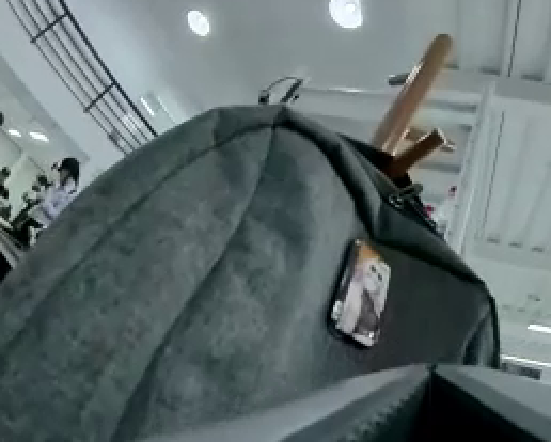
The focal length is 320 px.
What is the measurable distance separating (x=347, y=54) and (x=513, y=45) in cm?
88.3

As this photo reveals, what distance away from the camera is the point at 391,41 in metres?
1.42

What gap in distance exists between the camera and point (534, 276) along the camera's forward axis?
2.05 m

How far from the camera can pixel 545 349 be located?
2.62m

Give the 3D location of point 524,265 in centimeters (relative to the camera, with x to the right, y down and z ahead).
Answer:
(189.0, 38.3, 199.0)

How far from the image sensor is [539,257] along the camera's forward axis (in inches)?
76.36

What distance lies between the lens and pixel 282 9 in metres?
1.64

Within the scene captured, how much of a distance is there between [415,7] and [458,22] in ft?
0.68

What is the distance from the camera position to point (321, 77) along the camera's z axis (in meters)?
1.89

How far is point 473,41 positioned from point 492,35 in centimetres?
9.9

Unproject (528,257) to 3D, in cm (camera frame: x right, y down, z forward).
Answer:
(194.1, 31.5, 199.2)

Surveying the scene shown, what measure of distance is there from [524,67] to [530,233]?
1408 mm

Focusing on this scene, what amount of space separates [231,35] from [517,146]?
1.89m

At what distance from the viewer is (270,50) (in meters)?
1.93

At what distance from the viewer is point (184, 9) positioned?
2084 millimetres

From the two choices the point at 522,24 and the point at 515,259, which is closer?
the point at 522,24

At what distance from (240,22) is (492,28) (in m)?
1.44

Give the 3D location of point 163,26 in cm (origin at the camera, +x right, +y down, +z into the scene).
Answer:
(-91.5, -136.5, 234.0)

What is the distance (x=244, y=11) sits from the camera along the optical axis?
5.910ft
